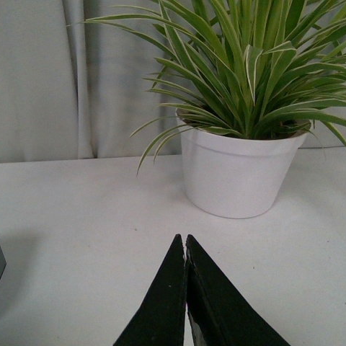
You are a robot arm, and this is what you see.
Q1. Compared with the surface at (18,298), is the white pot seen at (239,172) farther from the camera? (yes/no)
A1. Yes.

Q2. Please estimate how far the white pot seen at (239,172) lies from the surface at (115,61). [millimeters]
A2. About 264 mm.

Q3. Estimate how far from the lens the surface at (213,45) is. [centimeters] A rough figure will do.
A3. About 31 cm.

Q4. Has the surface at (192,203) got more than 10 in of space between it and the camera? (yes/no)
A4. Yes.

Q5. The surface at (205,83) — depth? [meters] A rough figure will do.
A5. About 0.37 m.

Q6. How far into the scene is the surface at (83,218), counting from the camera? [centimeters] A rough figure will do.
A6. About 40 cm.

